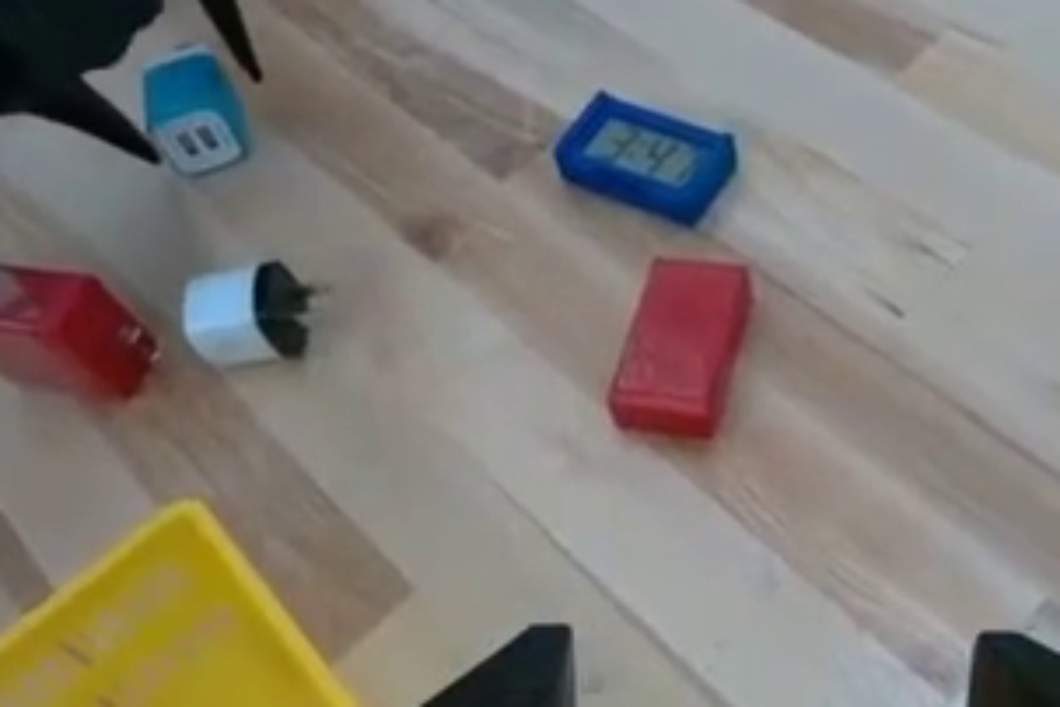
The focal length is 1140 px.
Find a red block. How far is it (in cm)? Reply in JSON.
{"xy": [687, 330], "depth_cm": 38.2}
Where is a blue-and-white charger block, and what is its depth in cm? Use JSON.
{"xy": [190, 103], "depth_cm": 46.1}
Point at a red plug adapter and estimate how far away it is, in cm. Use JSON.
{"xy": [50, 330], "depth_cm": 39.5}
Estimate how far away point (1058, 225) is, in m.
0.40
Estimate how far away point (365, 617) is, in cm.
36.9
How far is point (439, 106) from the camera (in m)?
0.48
